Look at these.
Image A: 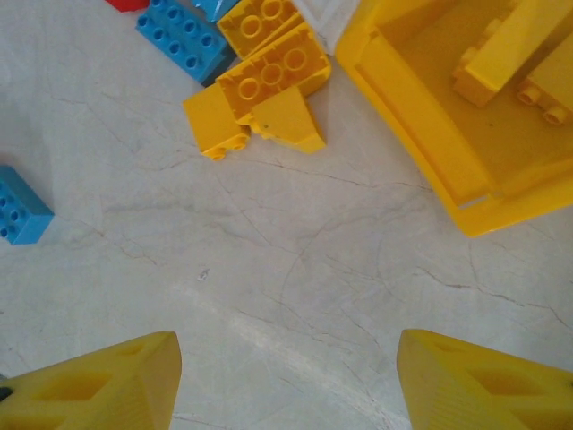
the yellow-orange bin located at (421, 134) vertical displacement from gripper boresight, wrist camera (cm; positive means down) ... -3.2
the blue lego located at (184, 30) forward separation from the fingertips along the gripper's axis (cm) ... 18.0
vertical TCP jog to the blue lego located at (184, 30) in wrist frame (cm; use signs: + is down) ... -8.0
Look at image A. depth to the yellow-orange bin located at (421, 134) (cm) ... 17.2
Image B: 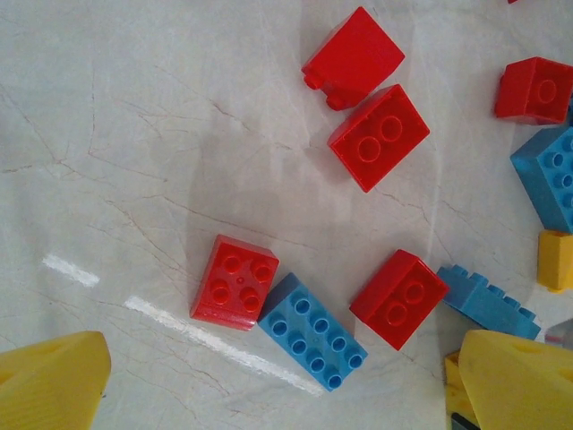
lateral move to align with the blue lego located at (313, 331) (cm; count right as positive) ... +1.7
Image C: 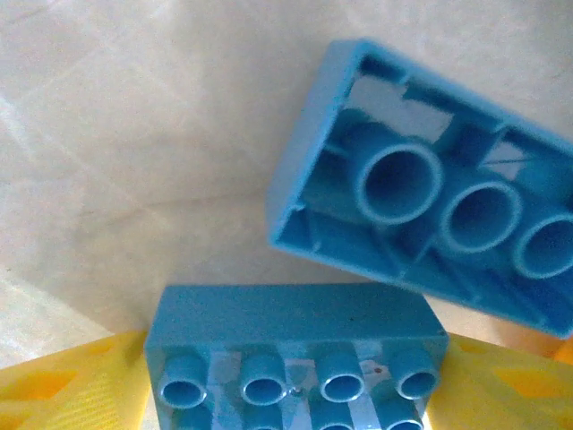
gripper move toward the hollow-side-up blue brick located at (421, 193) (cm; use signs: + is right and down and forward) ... [+2.2, -5.0, -1.4]
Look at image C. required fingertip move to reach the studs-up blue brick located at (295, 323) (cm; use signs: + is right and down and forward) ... [+0.2, -1.8, -1.0]
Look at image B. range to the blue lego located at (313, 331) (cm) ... 19.1
